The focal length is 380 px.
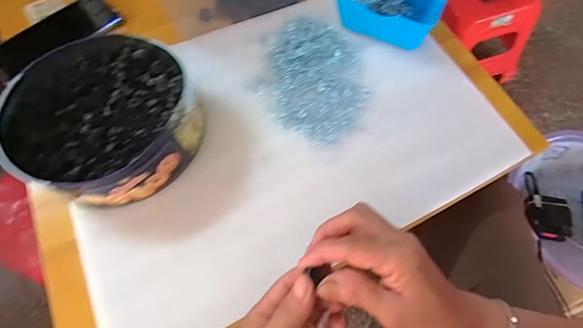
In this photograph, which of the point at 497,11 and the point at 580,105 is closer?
the point at 497,11

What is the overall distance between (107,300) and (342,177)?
27.6cm

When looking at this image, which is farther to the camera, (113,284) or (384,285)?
(113,284)

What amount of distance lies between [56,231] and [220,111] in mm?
218

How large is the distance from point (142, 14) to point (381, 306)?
1.766 ft

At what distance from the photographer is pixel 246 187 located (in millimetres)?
468

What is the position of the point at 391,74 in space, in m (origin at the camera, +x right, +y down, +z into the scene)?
(0.144, -0.129, 0.518)

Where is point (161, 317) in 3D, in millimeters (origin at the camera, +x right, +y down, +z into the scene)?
(-128, 154, 425)

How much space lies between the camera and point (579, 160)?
0.698m

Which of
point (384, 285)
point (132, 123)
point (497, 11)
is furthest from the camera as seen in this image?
point (497, 11)

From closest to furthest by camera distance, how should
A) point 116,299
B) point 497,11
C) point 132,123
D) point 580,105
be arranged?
point 116,299
point 132,123
point 497,11
point 580,105

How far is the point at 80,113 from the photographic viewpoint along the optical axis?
48.9 cm

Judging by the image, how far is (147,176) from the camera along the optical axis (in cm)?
43.4

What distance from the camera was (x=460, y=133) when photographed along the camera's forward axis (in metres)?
0.468

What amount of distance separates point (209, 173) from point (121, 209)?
0.321 ft

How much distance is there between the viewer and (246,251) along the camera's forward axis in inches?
17.60

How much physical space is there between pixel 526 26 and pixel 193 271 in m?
0.967

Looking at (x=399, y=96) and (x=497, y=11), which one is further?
(x=497, y=11)

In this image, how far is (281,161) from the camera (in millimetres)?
472

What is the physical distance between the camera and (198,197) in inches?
18.38

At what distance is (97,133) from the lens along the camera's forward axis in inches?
18.78

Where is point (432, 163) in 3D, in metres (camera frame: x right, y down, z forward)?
(0.179, -0.001, 0.462)

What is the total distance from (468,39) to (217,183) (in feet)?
2.342
